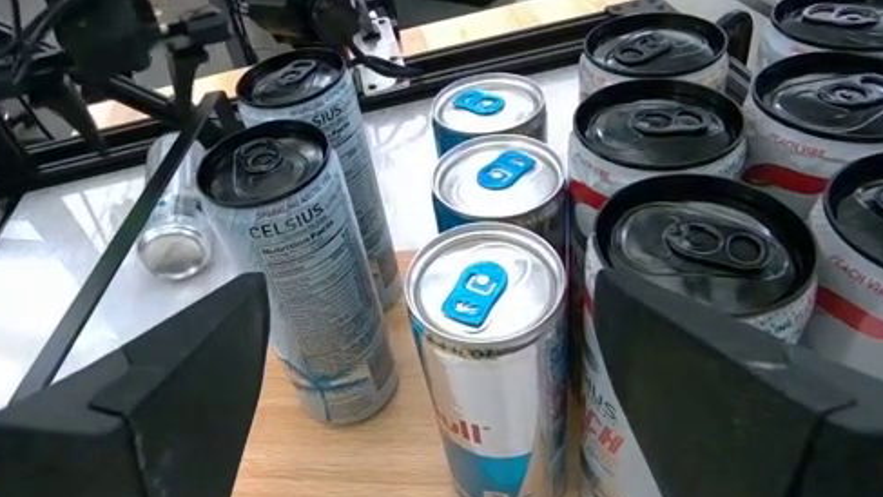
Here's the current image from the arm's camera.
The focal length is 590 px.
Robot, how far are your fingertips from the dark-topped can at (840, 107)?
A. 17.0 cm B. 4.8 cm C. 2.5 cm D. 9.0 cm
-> A.
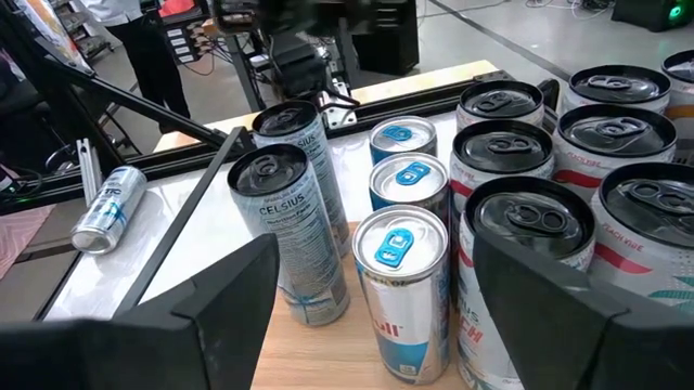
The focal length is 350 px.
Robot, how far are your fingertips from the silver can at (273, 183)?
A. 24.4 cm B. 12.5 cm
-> B.
